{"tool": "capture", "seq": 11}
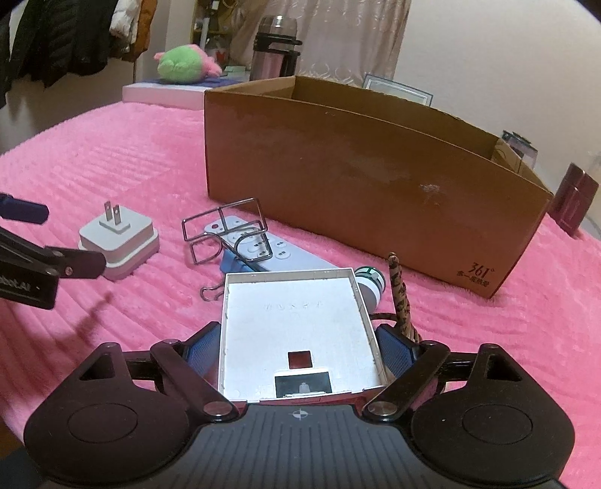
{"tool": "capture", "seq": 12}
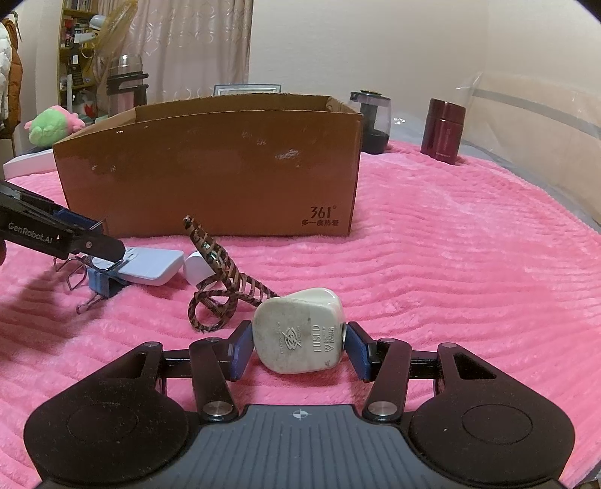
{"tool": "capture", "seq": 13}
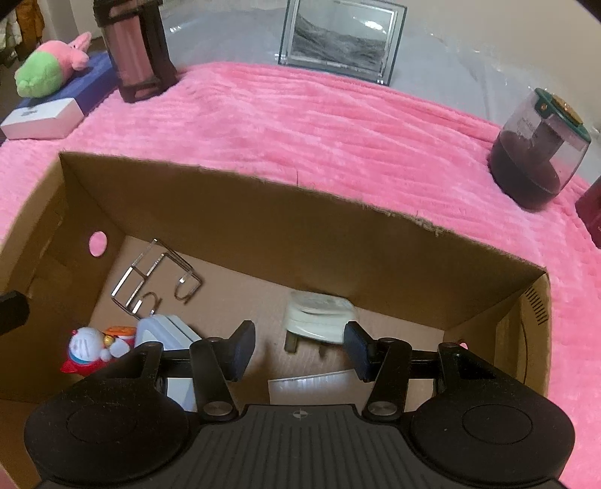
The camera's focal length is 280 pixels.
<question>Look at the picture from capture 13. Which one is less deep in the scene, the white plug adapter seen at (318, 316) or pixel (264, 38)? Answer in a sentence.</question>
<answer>It looks like the white plug adapter seen at (318, 316) is nearer.</answer>
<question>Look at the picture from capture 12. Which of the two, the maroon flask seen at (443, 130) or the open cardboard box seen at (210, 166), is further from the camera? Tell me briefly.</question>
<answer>The maroon flask, by depth.</answer>
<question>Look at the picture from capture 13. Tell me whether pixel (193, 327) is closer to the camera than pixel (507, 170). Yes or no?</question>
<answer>yes</answer>
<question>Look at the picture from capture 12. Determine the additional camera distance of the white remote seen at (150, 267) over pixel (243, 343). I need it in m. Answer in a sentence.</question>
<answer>I'd say 0.083 m.</answer>
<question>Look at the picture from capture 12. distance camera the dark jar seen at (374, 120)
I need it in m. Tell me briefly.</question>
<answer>Around 0.606 m.</answer>
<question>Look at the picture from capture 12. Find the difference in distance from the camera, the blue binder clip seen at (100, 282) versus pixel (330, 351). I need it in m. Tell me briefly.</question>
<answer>0.066 m.</answer>
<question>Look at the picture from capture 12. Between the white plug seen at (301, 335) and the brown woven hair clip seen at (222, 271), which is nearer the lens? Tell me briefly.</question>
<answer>Closer: the white plug</answer>
